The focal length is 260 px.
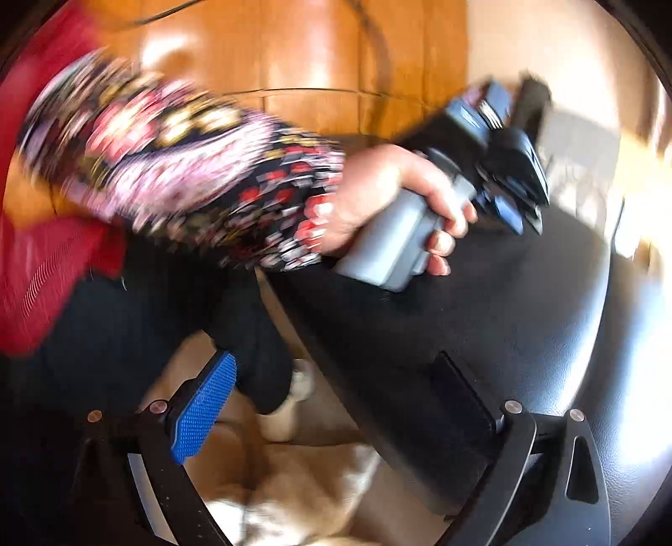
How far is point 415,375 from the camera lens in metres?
0.106

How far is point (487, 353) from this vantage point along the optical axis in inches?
4.26

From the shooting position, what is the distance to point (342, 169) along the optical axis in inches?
4.93

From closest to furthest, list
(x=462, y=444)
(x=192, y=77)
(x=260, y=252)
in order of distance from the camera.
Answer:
(x=462, y=444), (x=260, y=252), (x=192, y=77)

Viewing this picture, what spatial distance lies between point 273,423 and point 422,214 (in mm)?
549

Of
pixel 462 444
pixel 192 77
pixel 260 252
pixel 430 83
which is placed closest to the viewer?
pixel 462 444

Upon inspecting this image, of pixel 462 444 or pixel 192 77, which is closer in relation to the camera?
pixel 462 444

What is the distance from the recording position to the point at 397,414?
0.320 ft

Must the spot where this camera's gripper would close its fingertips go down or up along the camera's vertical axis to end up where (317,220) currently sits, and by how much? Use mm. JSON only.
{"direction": "up", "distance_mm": 65}

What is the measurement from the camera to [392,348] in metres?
0.118

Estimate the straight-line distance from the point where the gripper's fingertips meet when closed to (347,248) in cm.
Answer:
5.7

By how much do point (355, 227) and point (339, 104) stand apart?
3.039 feet

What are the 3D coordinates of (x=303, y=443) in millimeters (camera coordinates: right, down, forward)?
(-64, 388, 519)

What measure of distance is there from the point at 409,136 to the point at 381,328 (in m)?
0.130

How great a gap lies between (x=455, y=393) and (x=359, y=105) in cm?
106.8

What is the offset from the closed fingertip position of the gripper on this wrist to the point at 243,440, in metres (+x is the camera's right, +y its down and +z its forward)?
(-0.208, 0.344, 0.371)

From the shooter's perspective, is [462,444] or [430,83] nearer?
[462,444]

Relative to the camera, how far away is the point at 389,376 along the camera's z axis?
109 millimetres

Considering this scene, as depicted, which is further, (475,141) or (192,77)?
(192,77)

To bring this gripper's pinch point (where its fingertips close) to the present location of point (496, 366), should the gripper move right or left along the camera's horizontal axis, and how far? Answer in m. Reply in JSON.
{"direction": "right", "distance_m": 0.080}

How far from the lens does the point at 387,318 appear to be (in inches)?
5.15

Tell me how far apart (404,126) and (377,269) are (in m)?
1.187

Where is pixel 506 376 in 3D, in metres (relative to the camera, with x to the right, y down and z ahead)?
(0.086, 0.047, 0.098)

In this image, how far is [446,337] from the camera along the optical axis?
0.118m

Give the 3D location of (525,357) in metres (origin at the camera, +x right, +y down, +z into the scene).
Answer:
(0.103, 0.041, 0.103)

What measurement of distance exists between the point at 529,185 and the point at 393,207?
0.326 feet

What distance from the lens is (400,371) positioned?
10.9 cm
